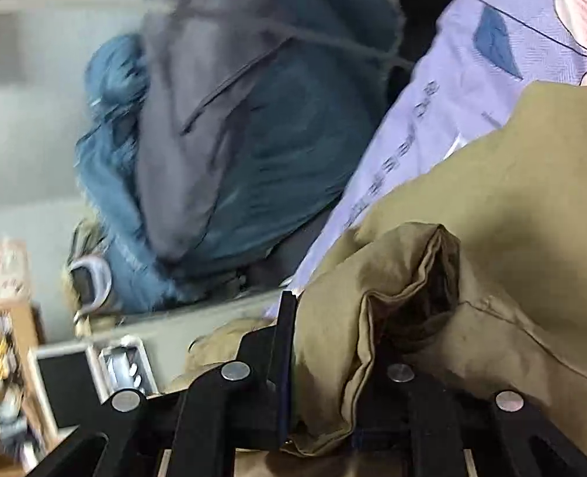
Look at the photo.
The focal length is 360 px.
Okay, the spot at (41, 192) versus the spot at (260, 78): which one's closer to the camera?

spot at (260, 78)

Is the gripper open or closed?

Mostly closed, pinching tan fabric

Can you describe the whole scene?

A black gripper with visible metal screws is at the bottom, with tan cloth gathered between its jaws and spread out to the right. Behind it are a pale lavender patterned fabric and a pile of blue and grey cloth. On the left, the background is blurry, with a dark rectangular panel and other items that are hard to make out.

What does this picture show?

A black gripper holds a bunched-up fold of tan fabric, with more fabric and other items around it.

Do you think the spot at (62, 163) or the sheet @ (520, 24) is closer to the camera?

sheet @ (520, 24)

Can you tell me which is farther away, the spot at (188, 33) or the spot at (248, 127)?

spot at (248, 127)

